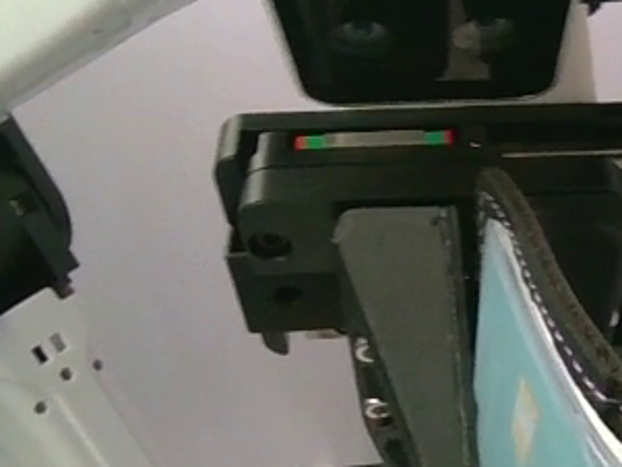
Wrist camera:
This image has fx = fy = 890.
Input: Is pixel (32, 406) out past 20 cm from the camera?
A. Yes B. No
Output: A.
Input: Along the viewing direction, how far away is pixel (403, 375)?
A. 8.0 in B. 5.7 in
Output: B.
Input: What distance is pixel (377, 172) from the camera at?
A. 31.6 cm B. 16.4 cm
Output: B.
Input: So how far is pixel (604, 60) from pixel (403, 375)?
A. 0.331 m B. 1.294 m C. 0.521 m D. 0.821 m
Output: C.
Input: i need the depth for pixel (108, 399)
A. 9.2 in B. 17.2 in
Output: B.
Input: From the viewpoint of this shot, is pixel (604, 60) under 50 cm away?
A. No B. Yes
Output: A.
